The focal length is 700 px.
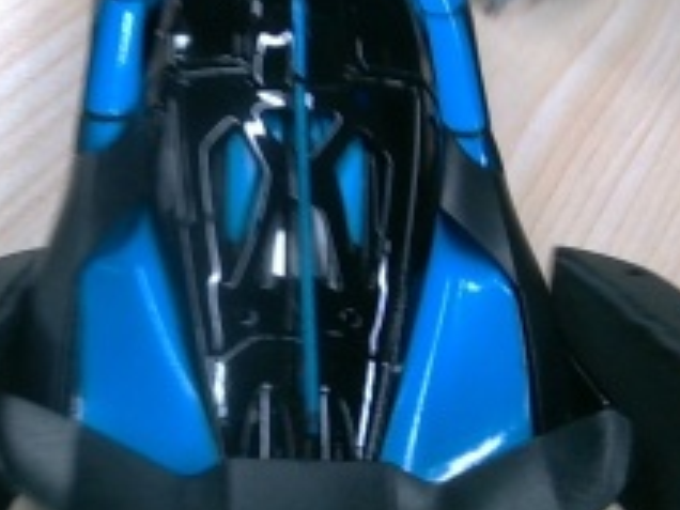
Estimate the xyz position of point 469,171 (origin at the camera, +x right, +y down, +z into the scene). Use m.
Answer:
(0.015, -0.010, 0.087)

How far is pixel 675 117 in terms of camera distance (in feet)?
0.50

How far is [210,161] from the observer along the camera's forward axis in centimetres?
7.8

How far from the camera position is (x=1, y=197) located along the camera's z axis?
0.379 feet

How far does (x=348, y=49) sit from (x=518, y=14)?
0.09m

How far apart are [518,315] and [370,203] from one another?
0.065 feet

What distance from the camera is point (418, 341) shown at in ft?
0.25

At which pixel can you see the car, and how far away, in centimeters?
(303, 184), 7.8 centimeters

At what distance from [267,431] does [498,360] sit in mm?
25

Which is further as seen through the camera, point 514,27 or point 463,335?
point 514,27

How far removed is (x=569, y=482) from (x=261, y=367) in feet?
0.10

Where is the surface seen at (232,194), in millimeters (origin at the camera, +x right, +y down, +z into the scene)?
(-12, -7, 76)

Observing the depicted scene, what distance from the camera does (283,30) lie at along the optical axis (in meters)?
0.09

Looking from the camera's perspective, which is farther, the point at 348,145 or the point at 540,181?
the point at 540,181

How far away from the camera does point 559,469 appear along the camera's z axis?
0.226 feet

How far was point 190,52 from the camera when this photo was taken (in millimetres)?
83

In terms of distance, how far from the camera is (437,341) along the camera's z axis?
76 mm

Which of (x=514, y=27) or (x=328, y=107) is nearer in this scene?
(x=328, y=107)
